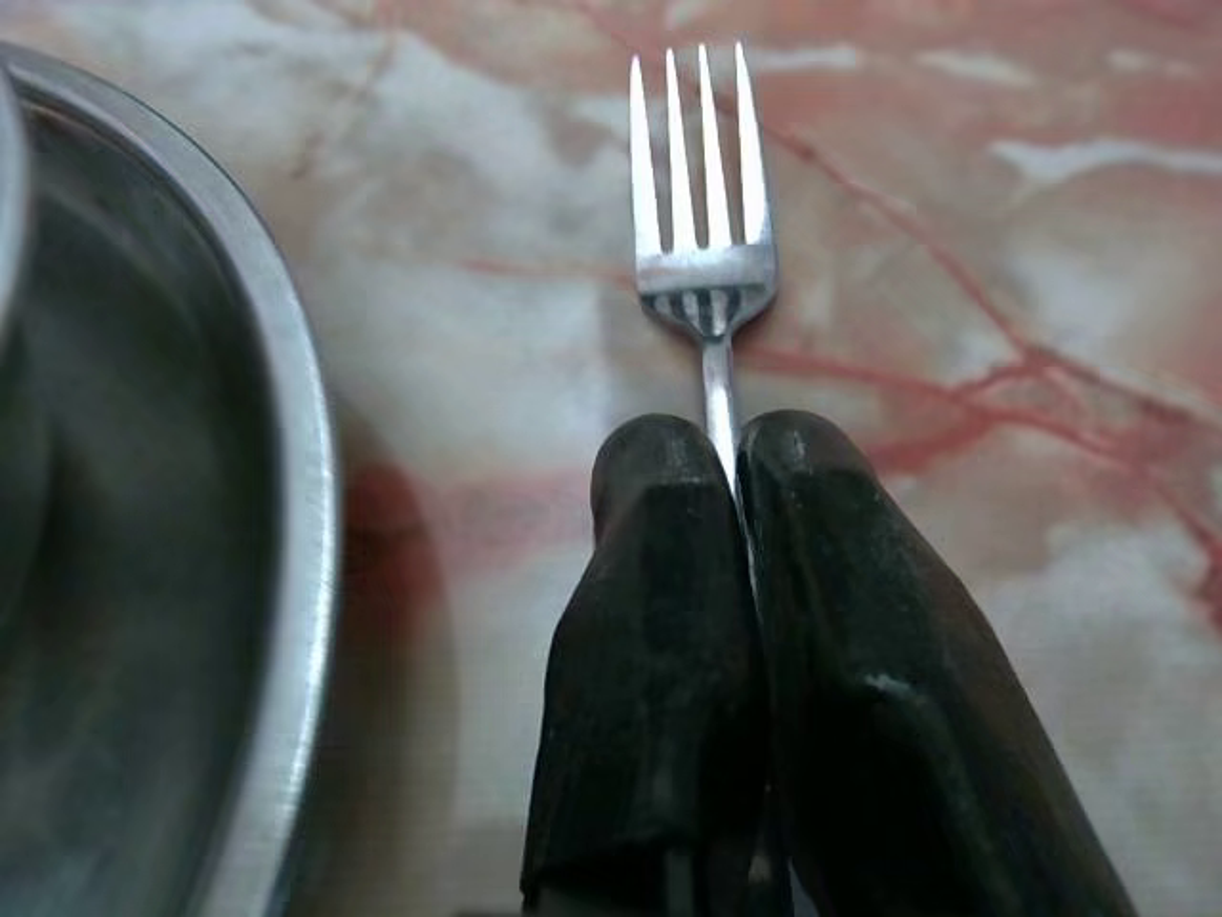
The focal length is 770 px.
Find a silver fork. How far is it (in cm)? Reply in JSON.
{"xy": [711, 287], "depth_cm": 11.5}
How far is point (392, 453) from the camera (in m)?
0.11
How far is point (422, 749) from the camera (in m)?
0.09
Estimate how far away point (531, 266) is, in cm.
12.8
